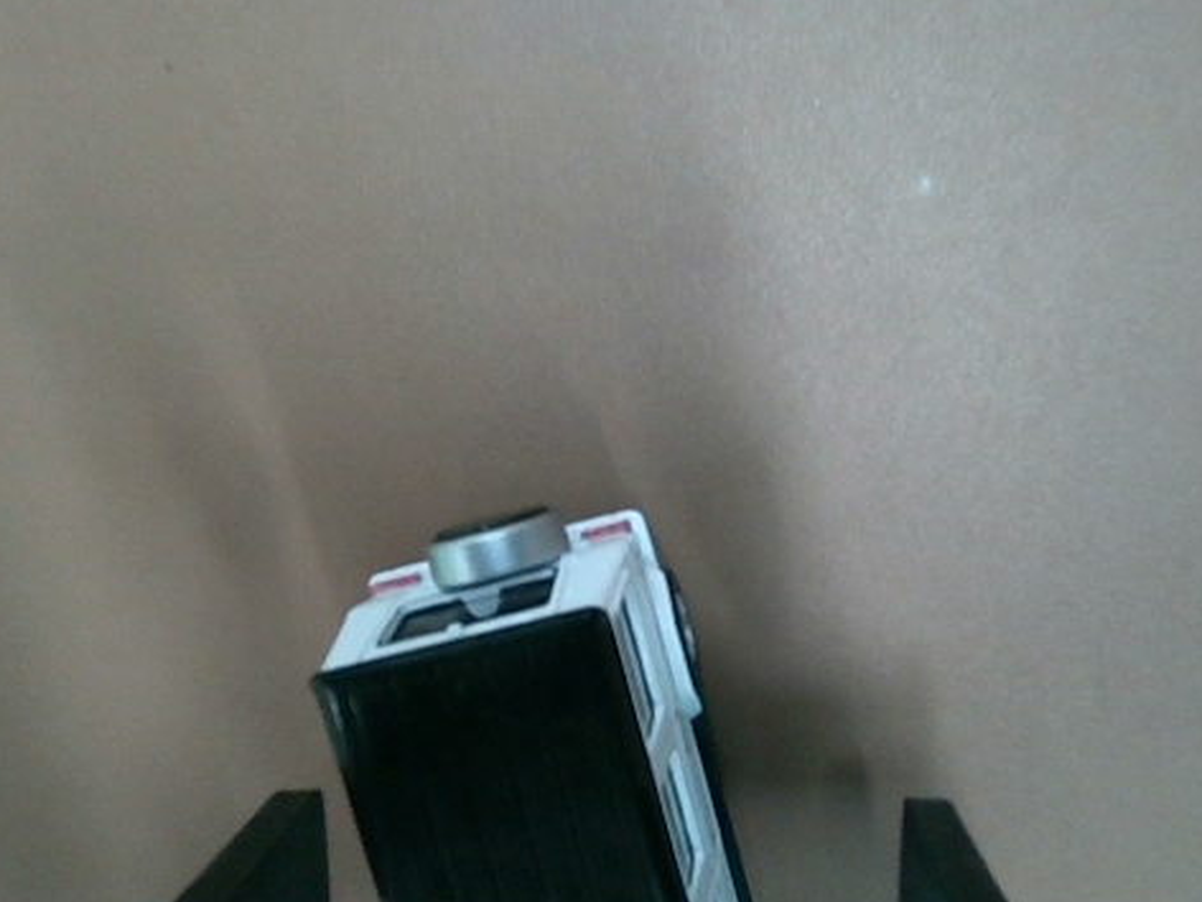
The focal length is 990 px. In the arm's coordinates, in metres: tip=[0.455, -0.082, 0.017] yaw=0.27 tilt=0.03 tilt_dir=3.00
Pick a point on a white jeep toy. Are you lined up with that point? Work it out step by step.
White jeep toy: at (548, 798)
Going straight down, the gripper lands at: (623, 824)
Gap right in the image ≈ -0.006 m
Gap up in the image ≈ 0.020 m
Image right, in the arm's axes = (cos(yaw), sin(yaw)) = (cos(0.27), sin(0.27)) = (0.964, 0.267)
Image up, in the arm's axes = (-sin(yaw), cos(yaw)) = (-0.267, 0.964)
Move = gap right × image right + gap up × image up = -0.006 × (0.964, 0.267) + 0.020 × (-0.267, 0.964) = (-0.011, 0.018) m
Target = tip + move = (0.455, -0.082) + (-0.011, 0.018) = (0.444, -0.064) m
Distance to move = √((-0.011)² + 0.018²) = 0.021 m
Lined up (within 0.02 m)? 0.021 ≥ 0.02, so no
